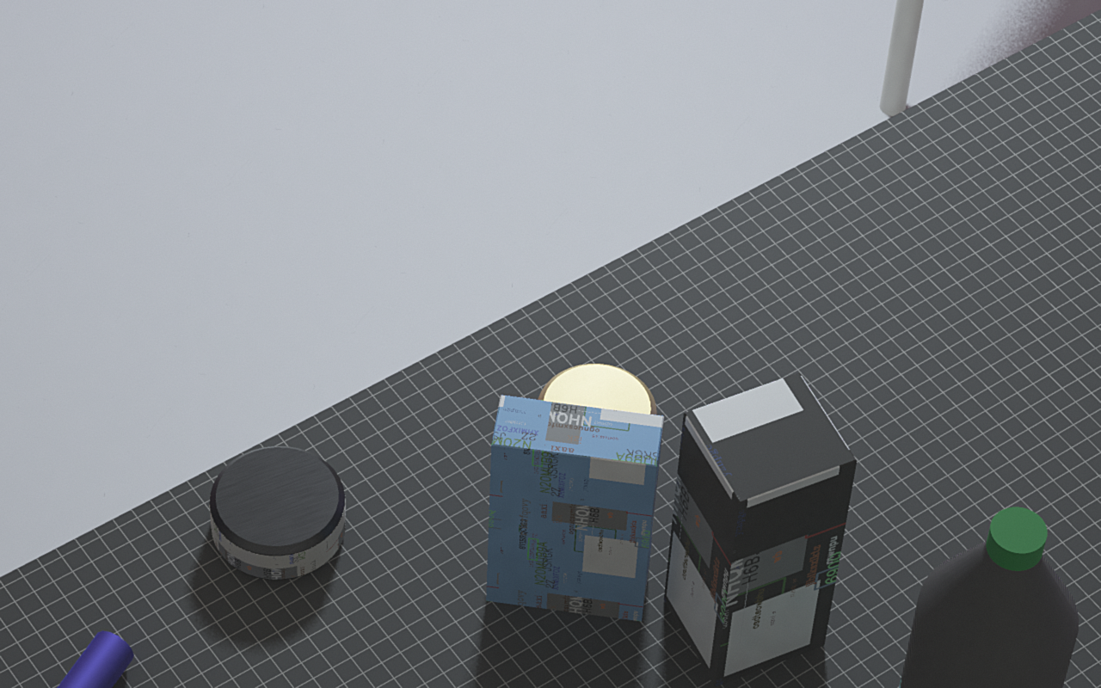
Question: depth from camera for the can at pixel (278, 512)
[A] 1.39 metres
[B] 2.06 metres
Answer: [B] 2.06 metres

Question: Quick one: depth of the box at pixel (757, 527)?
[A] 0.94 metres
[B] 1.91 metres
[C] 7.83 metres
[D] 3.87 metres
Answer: [B] 1.91 metres

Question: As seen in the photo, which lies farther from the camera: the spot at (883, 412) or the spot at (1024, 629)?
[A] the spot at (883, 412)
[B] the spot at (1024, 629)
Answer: [A] the spot at (883, 412)

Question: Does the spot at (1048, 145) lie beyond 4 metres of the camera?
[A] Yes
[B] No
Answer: [B] No

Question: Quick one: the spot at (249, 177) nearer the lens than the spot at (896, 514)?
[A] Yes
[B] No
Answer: [B] No

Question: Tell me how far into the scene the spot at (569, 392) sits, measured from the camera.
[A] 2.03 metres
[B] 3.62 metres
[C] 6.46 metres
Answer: [A] 2.03 metres

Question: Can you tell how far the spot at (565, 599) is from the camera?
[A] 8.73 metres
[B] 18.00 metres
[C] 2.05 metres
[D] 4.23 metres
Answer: [C] 2.05 metres

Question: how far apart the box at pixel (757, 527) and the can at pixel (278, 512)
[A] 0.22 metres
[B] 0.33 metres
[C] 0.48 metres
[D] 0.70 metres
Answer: [B] 0.33 metres

